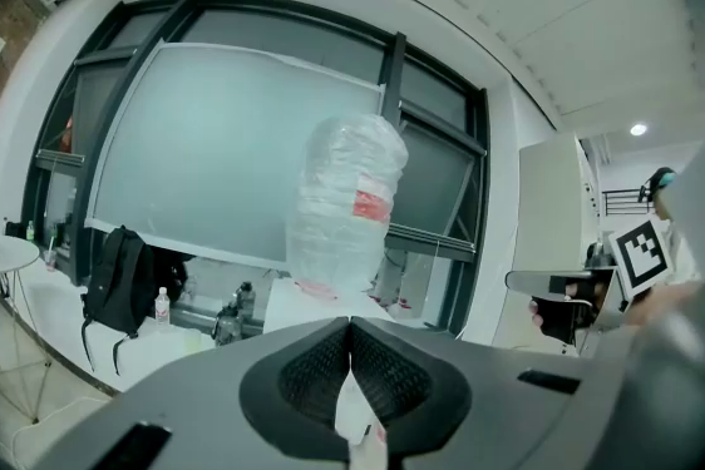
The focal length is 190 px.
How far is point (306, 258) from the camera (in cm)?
39.9
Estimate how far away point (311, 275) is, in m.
0.396
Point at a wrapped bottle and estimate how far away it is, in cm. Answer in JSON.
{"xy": [345, 207], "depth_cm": 39.7}
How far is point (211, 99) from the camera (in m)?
0.805
